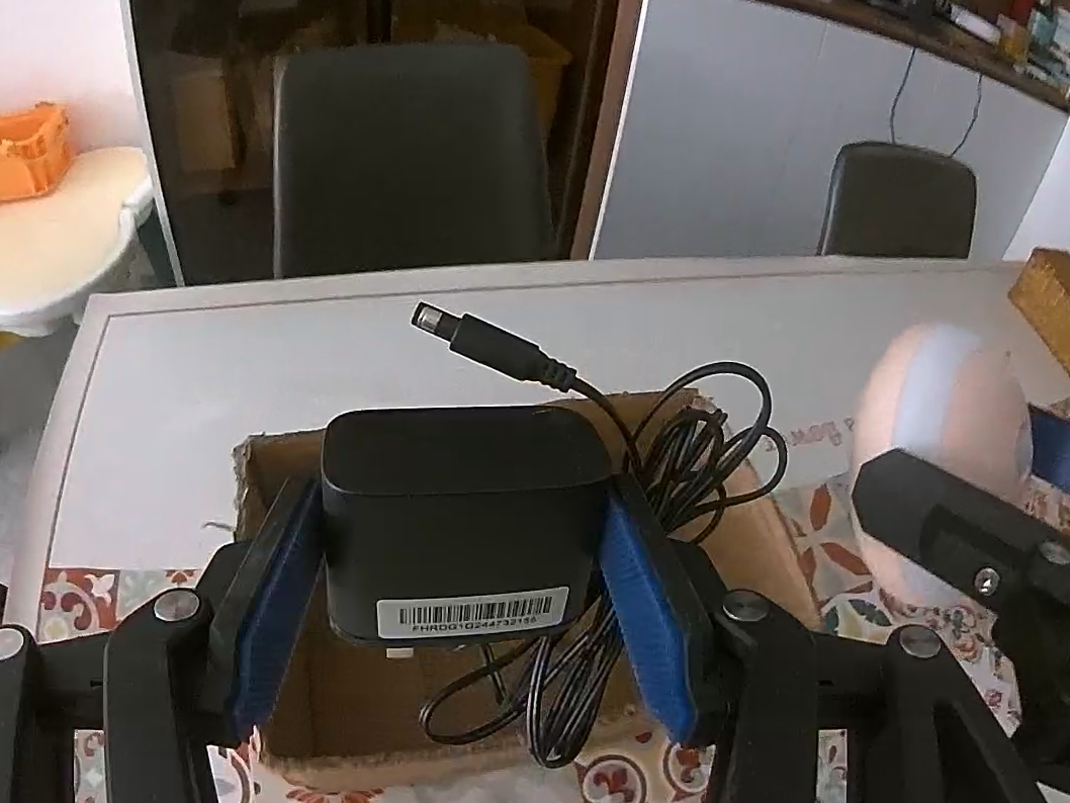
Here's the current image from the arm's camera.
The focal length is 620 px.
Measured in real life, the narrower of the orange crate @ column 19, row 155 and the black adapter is the black adapter.
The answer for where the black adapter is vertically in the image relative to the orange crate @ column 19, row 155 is down.
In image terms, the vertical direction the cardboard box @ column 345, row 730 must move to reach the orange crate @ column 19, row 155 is up.
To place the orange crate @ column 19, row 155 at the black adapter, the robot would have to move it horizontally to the right in the image.
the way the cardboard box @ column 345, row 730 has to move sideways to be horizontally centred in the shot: right.
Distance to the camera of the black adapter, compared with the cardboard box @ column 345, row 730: closer.
